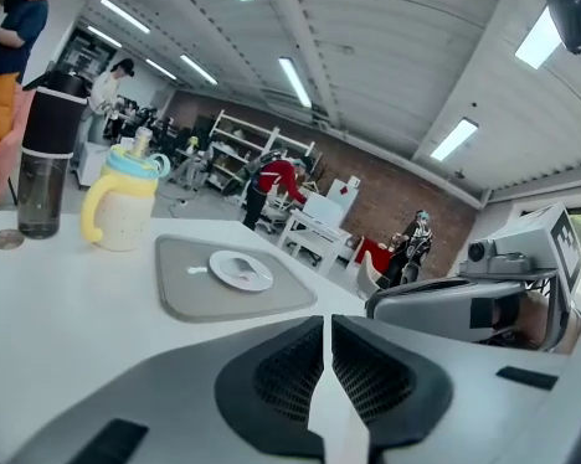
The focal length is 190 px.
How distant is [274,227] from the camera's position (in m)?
3.85

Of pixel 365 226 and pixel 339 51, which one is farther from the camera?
pixel 365 226

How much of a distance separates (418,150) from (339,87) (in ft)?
5.99

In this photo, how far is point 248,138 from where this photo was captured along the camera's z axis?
14.909 ft

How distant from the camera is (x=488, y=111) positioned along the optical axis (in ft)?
3.77

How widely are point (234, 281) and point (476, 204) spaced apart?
4.52 metres

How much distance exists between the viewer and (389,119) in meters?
2.71

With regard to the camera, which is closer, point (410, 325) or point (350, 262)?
point (410, 325)

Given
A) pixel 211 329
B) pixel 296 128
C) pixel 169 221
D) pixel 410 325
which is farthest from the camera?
pixel 296 128

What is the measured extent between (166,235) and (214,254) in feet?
0.41

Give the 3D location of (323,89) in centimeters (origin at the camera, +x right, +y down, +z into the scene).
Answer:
(48.2, -248.0, 273.7)

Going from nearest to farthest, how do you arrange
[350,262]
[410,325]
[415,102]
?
[410,325] → [415,102] → [350,262]

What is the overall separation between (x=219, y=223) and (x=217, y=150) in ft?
14.82

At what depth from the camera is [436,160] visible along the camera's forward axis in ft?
9.43

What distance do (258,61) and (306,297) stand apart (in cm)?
437.3

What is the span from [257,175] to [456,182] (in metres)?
4.00

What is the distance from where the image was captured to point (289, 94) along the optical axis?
11.523ft

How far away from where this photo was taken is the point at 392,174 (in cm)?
354.1

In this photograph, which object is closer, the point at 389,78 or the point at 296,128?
the point at 389,78

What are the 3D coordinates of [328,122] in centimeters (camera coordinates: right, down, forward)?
(76.9, -244.7, 371.8)

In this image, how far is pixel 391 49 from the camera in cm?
133.3

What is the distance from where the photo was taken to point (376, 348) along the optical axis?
7.2 centimetres

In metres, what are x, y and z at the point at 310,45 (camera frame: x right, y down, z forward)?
(0.152, -2.503, 1.854)
